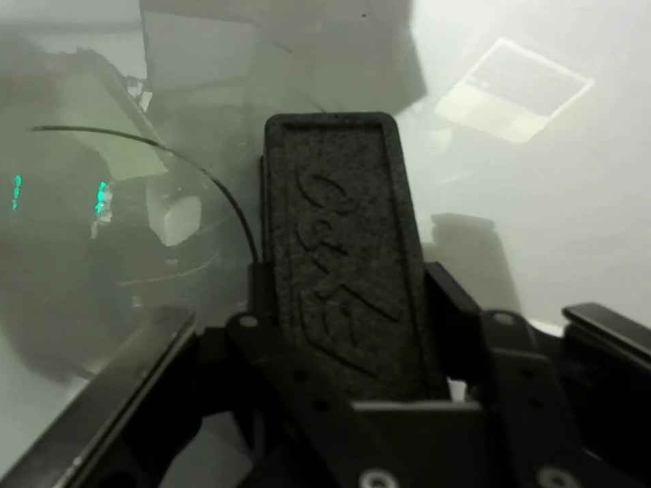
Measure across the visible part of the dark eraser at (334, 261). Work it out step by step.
True size ~ 4.9 cm
Edges: (272, 273), (420, 245)
Apparent size = sqrt((420 - 272)**2 + (273 - 245)**2) = 151 px
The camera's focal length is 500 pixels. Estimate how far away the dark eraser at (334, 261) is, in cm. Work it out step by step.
Distance = focal length * true size / apparent size = 500 * 4.9 / 151 = 16.2 cm
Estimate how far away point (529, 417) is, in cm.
8.2
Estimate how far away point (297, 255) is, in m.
0.157
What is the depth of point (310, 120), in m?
0.179
